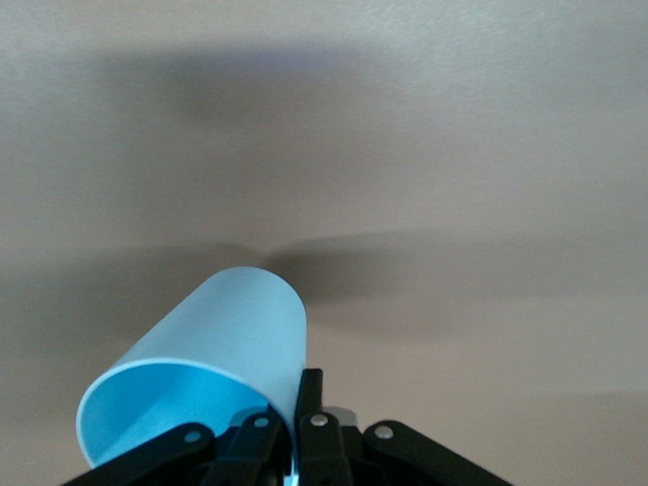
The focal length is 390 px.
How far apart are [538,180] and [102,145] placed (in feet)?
0.740

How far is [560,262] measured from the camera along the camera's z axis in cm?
22.3

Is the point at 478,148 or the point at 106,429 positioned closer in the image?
the point at 106,429

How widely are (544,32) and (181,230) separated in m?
0.203

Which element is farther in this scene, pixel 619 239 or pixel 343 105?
pixel 619 239

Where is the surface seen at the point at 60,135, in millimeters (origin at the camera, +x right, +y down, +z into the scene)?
(-135, -56, 197)

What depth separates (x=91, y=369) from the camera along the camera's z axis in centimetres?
26.4

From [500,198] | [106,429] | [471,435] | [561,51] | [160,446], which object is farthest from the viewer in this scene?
[471,435]

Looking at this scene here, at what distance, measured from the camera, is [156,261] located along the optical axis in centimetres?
22.7

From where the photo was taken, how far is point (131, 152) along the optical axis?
20.0 centimetres

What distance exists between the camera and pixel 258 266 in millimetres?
228

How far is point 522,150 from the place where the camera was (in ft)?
0.644

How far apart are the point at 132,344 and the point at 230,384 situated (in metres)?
0.102

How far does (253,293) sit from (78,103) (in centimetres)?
13.0

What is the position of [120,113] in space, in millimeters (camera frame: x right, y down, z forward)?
(-102, -65, 192)

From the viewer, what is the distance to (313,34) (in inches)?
6.92

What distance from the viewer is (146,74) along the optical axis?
18.4 centimetres
